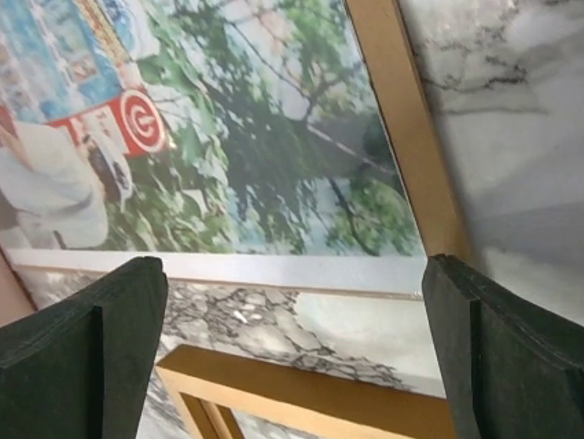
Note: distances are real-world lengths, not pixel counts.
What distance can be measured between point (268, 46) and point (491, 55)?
0.070 m

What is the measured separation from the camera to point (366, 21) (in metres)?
0.137

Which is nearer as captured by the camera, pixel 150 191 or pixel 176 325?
pixel 150 191

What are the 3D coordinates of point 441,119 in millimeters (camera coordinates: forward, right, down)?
(136, 38, -26)

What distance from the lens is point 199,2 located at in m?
0.173

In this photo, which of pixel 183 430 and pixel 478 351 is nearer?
pixel 478 351

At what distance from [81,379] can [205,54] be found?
11.9 cm

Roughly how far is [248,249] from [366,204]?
6.9 cm

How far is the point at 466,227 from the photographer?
146mm

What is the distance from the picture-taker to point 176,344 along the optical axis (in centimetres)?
32.5

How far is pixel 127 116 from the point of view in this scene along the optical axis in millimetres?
233

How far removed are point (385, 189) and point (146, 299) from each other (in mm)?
73

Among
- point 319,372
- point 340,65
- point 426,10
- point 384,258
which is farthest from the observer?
point 319,372

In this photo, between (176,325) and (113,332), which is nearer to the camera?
(113,332)

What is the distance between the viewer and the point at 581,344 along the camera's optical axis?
0.082 metres

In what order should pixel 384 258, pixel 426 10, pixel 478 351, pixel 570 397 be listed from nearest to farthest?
pixel 570 397
pixel 478 351
pixel 426 10
pixel 384 258

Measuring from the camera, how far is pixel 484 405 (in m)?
0.102

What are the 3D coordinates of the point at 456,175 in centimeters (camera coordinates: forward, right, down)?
(14.1, 4.4, -1.2)

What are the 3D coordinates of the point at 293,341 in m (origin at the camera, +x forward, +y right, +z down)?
(0.239, 0.001, 0.053)

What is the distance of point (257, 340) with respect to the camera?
25.8cm

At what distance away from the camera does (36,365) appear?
85 mm

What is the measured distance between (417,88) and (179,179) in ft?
0.407

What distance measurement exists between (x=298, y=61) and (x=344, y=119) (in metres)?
0.022
